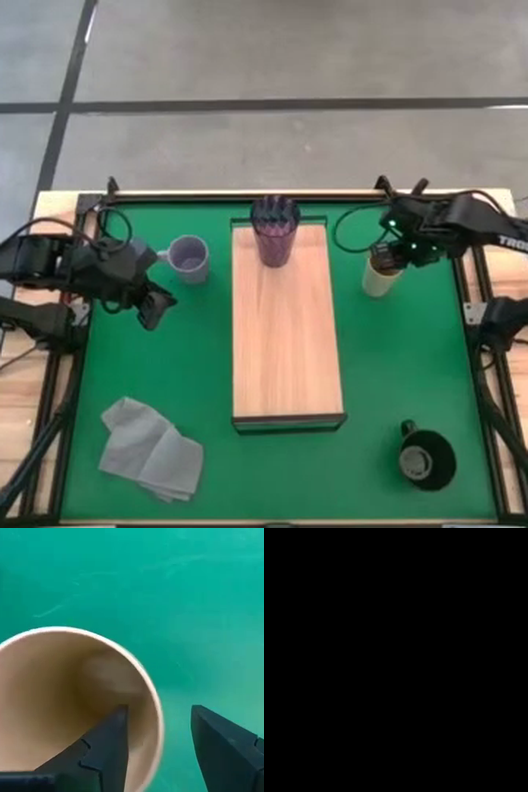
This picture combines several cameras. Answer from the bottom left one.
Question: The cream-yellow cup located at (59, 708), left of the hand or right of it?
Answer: Left, as far as I can tell.

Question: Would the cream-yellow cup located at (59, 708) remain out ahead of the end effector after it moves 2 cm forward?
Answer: yes

